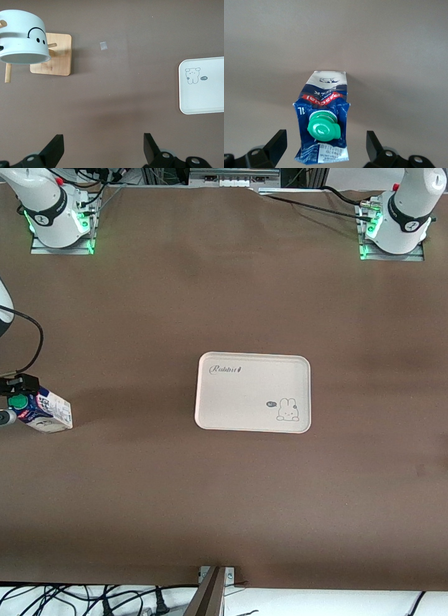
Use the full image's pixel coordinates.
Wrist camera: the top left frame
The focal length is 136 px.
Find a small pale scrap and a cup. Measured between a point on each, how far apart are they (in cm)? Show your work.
Small pale scrap: pixel (103, 45), depth: about 52.9 cm
Cup: pixel (21, 39), depth: about 25.0 cm
Difference across the image: about 15.1 cm
Depth difference = 52.9 - 25.0 = 27.9 cm
Straight-line distance = sqrt(difference across the image^2 + depth difference^2) = sqrt(15.1^2 + 27.9^2) = 31.7 cm
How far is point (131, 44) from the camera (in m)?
0.526
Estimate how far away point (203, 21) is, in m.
0.512
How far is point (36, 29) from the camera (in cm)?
27.1
